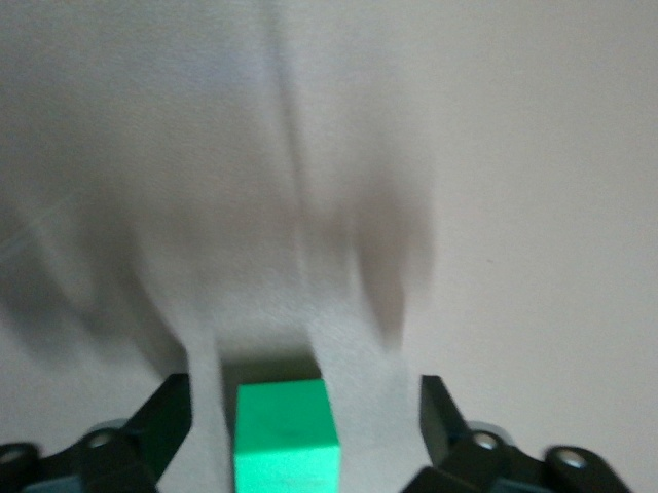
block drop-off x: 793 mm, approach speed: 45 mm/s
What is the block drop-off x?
793 mm

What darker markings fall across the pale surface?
Soft, blurry shadows

how far is point <330, 396> from the green cube near <285, 435> in real life
Use centimetres. Leave out the unit.
3.9

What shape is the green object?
It is shaped like a cube or rectangular block.

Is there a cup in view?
No, there isn't.

How far off is point <111, 257> from whoever took this picture? Use centimetres. Leave out the unit.
13.6

